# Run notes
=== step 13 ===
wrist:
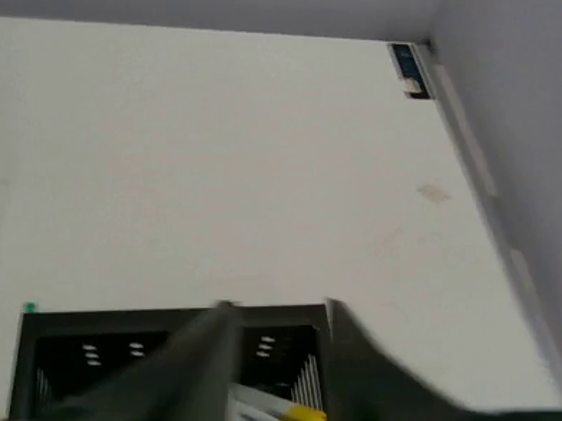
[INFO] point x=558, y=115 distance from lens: 56 cm
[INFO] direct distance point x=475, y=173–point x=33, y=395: 53 cm
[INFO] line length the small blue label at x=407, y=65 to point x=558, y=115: 25 cm
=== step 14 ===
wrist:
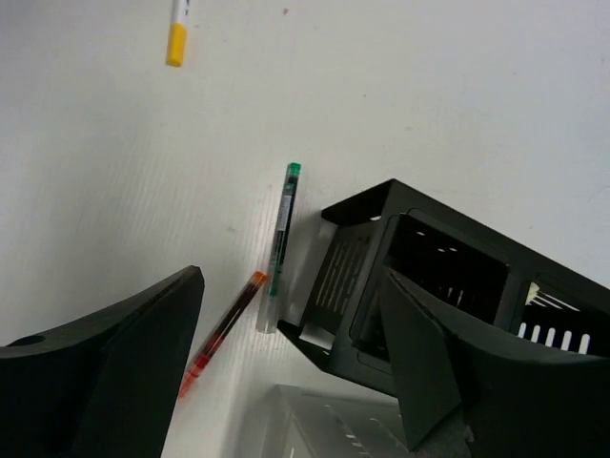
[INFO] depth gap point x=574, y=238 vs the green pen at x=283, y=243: 9 cm
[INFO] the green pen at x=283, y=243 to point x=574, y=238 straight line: 32 cm
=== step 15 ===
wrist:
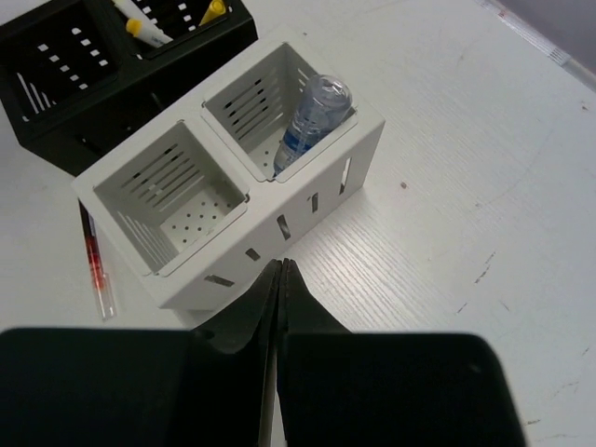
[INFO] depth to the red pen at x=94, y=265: 36 cm
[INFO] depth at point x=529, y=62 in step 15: 39 cm
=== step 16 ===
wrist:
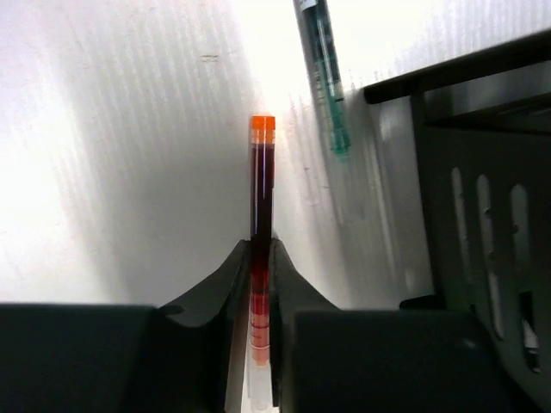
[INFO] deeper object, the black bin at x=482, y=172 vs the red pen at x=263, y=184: The red pen
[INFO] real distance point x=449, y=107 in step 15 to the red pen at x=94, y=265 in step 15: 40 cm
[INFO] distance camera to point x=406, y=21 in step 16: 13 cm
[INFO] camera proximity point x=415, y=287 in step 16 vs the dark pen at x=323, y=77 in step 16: The dark pen at x=323, y=77 in step 16
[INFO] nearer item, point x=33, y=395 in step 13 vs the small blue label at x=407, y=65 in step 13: Point x=33, y=395 in step 13
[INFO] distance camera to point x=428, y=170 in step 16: 13 cm
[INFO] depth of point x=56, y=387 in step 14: 6 cm
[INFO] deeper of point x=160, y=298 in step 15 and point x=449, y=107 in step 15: Point x=449, y=107 in step 15
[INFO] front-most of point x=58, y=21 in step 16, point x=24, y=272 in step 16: Point x=58, y=21 in step 16
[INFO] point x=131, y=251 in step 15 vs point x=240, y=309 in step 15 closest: Point x=240, y=309 in step 15
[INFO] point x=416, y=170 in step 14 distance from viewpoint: 35 cm
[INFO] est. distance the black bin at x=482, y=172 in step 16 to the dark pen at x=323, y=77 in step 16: 7 cm
